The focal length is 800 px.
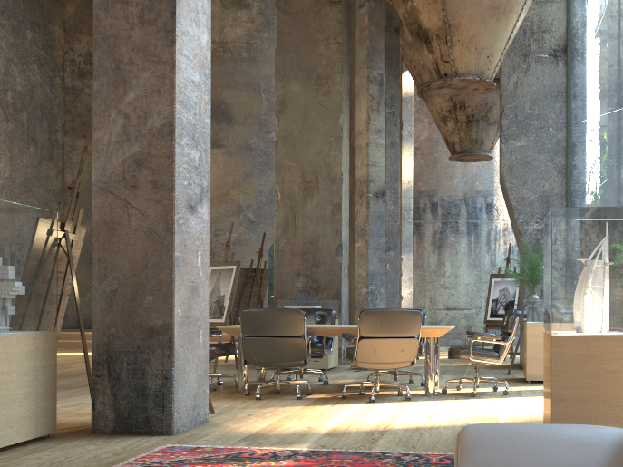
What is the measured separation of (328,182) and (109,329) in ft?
23.8

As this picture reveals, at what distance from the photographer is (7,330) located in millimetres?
26164

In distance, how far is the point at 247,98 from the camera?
2010 cm

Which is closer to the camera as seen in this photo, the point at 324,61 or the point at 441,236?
the point at 324,61

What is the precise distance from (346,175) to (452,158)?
2.70m

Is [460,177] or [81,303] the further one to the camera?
[81,303]

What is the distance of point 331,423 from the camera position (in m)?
6.02

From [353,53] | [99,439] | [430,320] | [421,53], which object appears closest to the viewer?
[99,439]

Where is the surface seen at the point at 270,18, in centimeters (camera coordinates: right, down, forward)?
(-98, -529, 2043)

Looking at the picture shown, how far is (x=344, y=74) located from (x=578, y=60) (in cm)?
1437

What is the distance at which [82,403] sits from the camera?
7.46 meters

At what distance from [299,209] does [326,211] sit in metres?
0.44

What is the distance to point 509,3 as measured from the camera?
377 inches

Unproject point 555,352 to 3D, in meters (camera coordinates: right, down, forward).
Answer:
(1.57, 0.76, 4.99)

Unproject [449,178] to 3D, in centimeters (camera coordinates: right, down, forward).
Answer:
(323, -129, 1865)

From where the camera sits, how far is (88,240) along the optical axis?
69.2ft

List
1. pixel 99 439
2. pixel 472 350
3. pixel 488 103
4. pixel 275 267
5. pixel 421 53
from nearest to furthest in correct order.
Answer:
1. pixel 99 439
2. pixel 472 350
3. pixel 421 53
4. pixel 275 267
5. pixel 488 103

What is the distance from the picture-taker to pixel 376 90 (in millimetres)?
11735

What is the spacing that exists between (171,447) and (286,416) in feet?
5.30

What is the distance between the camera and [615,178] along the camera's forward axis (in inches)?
1717

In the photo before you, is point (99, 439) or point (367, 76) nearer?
point (99, 439)

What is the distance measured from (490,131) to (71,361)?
8.21 metres

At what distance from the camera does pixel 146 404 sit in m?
5.57
